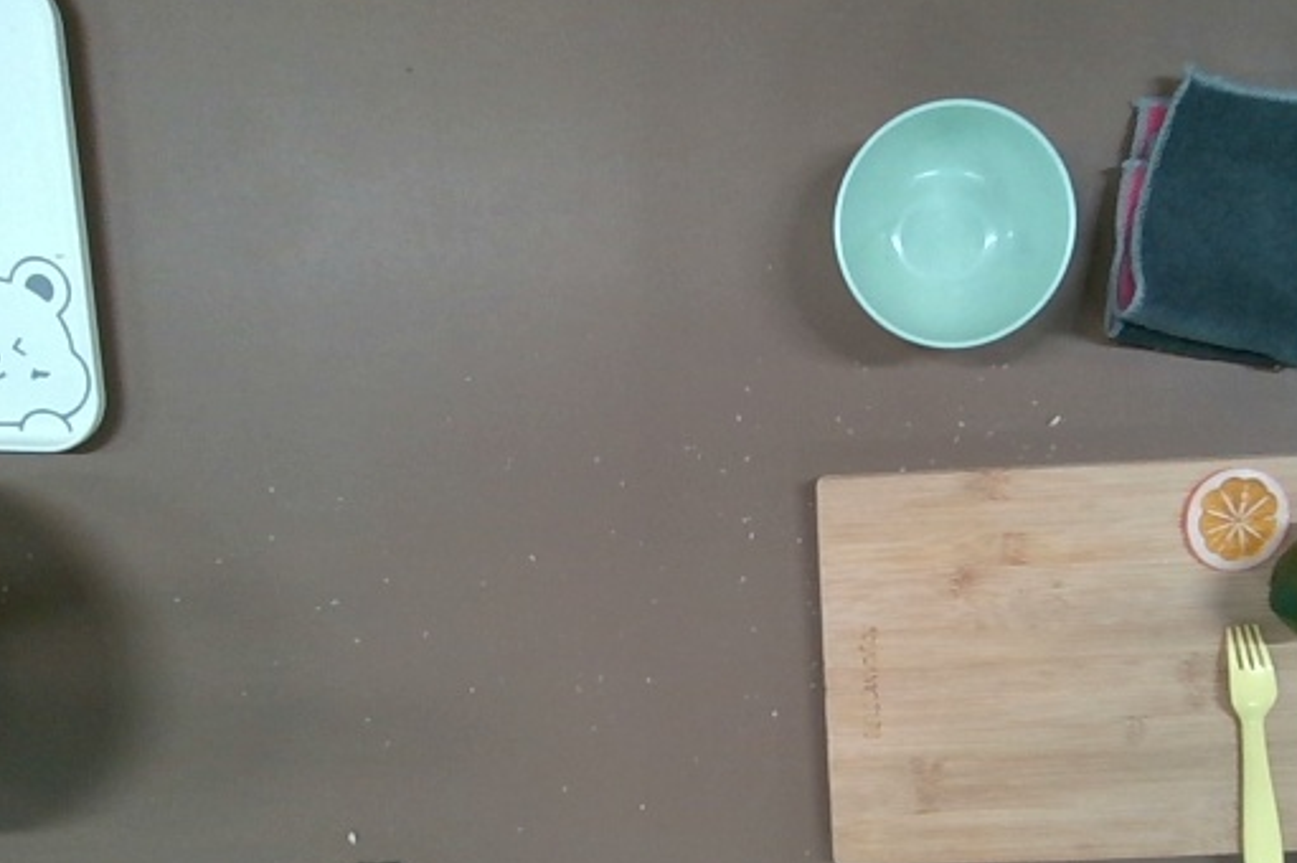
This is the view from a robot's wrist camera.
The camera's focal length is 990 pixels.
Query: Not the pixel distance, the real one: how far is the pale green bowl at column 955, row 209 from the orange slice at column 1237, row 513? A rough figure will do. Write numbers in words.
Result: Two hundred twenty-eight millimetres
Query: I need the width of the orange slice. A rough figure will do. Write numbers in words.
Result: Fifty-six millimetres
Query: would the pale green bowl at column 955, row 209 be more than 300 millimetres across
Result: No
